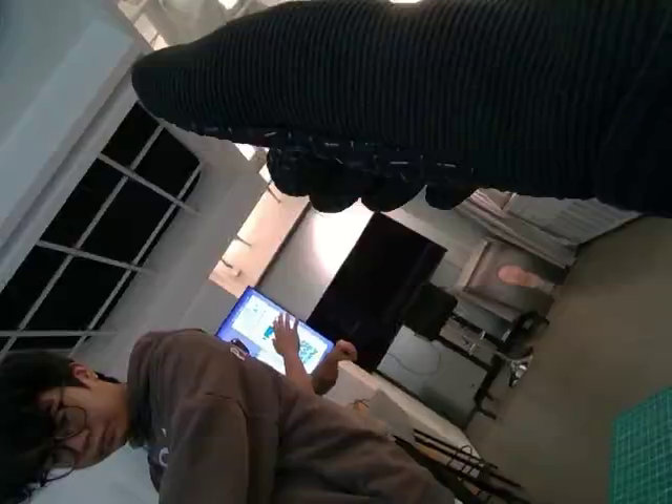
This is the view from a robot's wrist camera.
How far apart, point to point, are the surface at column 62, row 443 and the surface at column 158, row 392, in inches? 5.0 inches
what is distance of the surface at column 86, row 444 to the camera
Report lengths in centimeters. 58.5 centimeters
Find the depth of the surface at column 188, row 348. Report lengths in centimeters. 65.2 centimeters
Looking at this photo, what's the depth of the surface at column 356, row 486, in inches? 22.7 inches
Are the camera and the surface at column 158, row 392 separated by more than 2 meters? nope
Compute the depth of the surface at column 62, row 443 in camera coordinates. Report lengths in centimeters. 55.9 centimeters
